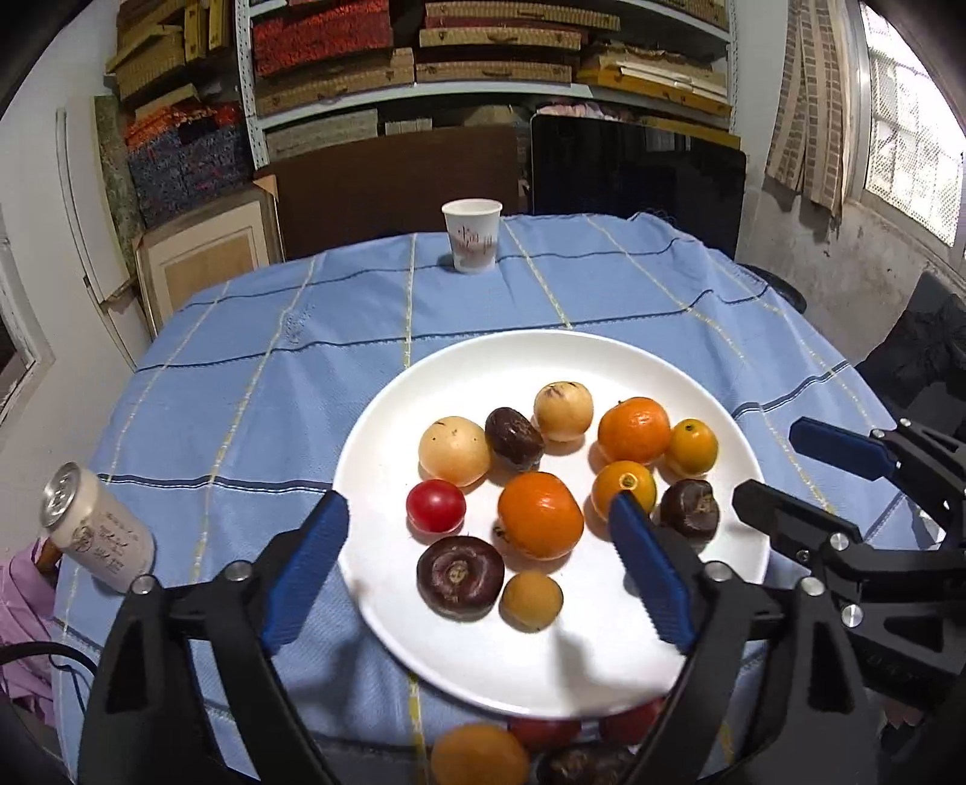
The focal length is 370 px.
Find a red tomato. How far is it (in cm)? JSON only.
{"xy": [434, 505], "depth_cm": 18.3}
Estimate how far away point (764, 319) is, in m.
0.35
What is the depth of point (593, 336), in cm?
27.8
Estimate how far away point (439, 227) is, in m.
1.17
